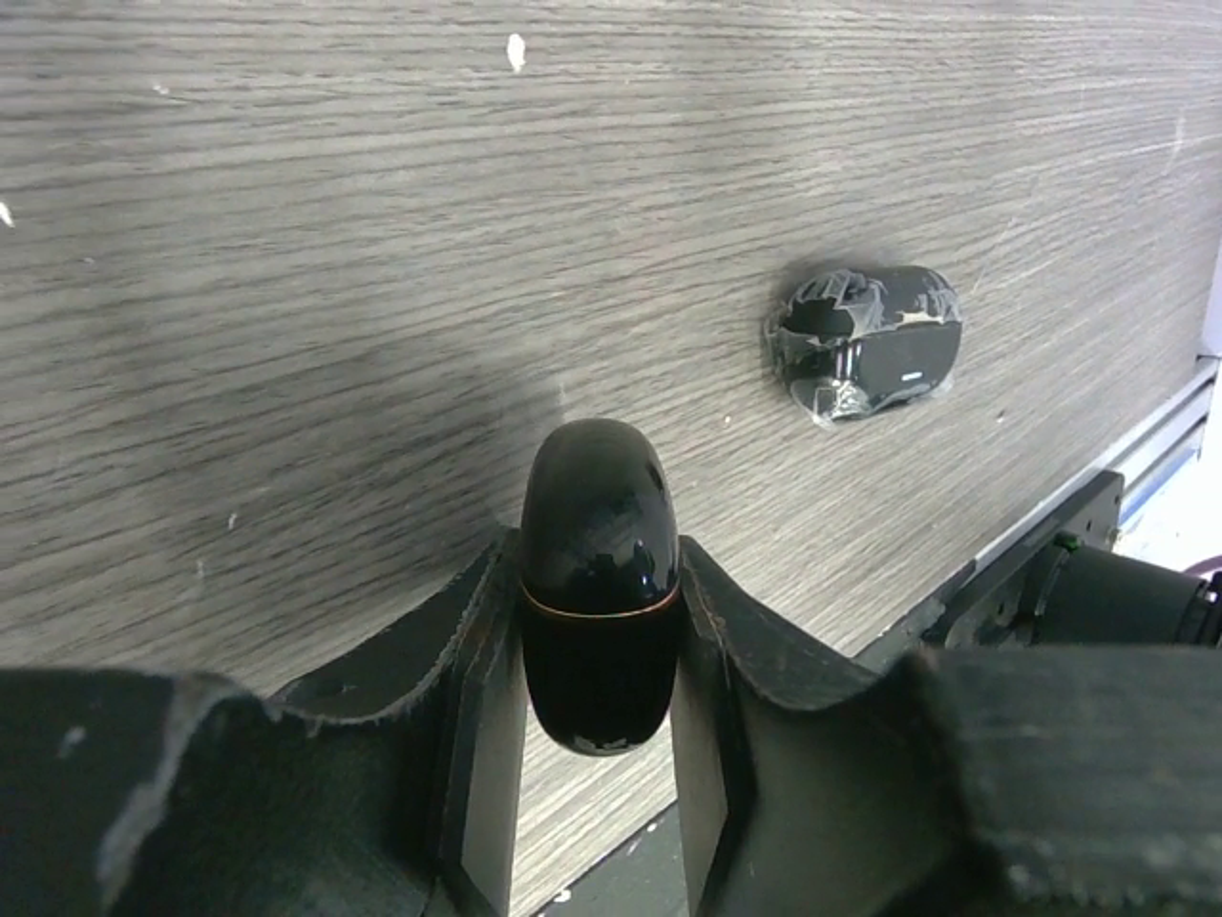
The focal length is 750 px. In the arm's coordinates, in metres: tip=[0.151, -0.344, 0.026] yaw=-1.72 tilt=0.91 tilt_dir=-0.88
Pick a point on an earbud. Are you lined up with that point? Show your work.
Earbud: at (600, 602)
Spot straight below the gripper: (554, 536)
Offset right in the image: about -0.025 m (measured parallel to the ground, though from here the point appears right of the landing spot)
Offset up in the image: about 0.008 m (measured parallel to the ground, though from here the point appears below the landing spot)
Image right, in the arm's axes = (cos(yaw), sin(yaw)) = (cos(-1.72), sin(-1.72)) = (-0.149, -0.989)
Image up, in the arm's axes = (-sin(yaw), cos(yaw)) = (0.989, -0.149)
Move = offset right * image right + offset up * image up = -0.025 * (-0.149, -0.989) + 0.008 * (0.989, -0.149) = (0.012, 0.024) m
Goal = tip + move = (0.151, -0.344) + (0.012, 0.024) = (0.163, -0.320) m
Length of the move = sqrt(0.012^2 + 0.024^2) = 0.027 m
Lined up (within 0.02 m)? 0.027 >= 0.02, so no
